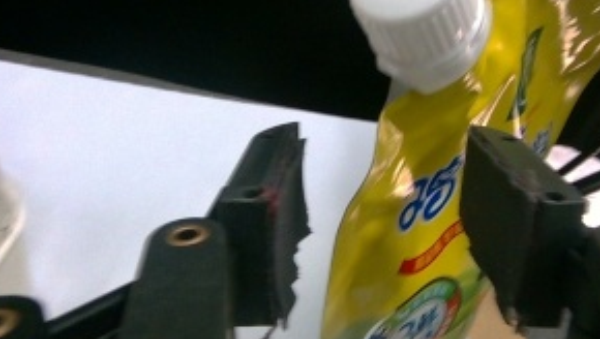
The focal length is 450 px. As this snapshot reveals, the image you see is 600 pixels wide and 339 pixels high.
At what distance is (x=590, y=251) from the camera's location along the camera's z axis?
66 millimetres

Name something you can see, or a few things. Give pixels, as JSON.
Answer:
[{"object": "white screw cap", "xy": [416, 1]}]

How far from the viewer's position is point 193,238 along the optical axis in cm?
7.3

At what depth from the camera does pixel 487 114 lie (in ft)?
0.42

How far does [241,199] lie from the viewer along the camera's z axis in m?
0.08

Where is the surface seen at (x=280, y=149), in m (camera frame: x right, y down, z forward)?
(-0.004, -0.004, 0.095)

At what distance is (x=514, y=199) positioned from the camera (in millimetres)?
78

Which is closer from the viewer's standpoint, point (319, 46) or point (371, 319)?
point (371, 319)

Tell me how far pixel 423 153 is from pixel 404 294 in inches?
1.81

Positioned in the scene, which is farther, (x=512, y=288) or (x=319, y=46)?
(x=319, y=46)

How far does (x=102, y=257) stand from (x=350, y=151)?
0.19m

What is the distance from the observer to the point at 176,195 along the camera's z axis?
0.29 m

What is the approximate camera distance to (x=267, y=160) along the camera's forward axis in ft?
0.30

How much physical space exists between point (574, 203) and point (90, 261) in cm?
23.9

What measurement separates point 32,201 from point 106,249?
0.192ft

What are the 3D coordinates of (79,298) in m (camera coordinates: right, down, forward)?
(-0.106, 0.062, 0.231)

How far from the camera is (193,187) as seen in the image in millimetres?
300
